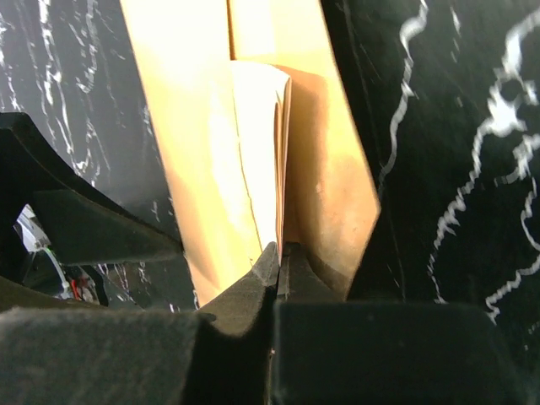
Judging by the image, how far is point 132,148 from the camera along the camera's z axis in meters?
0.256

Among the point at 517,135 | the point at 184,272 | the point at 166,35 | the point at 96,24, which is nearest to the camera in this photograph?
the point at 517,135

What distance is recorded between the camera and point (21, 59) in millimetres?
346

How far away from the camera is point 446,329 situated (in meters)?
0.031

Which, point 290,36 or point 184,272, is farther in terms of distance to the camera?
point 184,272

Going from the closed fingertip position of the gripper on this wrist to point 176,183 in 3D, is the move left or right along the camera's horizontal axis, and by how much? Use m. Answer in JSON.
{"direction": "left", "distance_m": 0.061}

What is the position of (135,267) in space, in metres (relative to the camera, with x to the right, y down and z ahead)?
(-0.118, 0.058, 0.333)

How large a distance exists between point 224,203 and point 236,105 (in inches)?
2.19

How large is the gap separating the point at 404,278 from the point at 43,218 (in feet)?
0.675

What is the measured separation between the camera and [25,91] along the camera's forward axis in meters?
0.371

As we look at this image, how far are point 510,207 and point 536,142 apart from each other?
0.020 meters

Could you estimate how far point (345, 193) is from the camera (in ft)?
0.436

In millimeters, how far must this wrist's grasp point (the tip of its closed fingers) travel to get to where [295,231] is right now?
9

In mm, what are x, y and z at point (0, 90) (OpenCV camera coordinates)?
(-297, -124, 429)

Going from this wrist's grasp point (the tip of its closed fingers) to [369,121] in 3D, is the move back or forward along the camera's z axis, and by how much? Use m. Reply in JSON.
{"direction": "back", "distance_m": 0.025}

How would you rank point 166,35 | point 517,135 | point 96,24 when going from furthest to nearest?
point 96,24 > point 166,35 > point 517,135

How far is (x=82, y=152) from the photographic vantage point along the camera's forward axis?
323 mm

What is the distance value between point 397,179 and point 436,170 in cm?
1.4

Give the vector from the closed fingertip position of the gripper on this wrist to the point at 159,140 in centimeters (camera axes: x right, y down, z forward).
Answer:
(-7.1, -5.6, 7.6)

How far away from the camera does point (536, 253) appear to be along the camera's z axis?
0.101 metres

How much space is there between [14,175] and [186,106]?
0.338 ft

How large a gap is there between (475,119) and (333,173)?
0.166 ft

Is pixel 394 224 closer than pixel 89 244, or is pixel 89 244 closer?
pixel 394 224

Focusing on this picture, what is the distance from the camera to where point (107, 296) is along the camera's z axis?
43.0cm

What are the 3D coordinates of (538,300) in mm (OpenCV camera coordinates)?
(82, 30, 104)

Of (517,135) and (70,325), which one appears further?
(517,135)

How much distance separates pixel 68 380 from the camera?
31mm
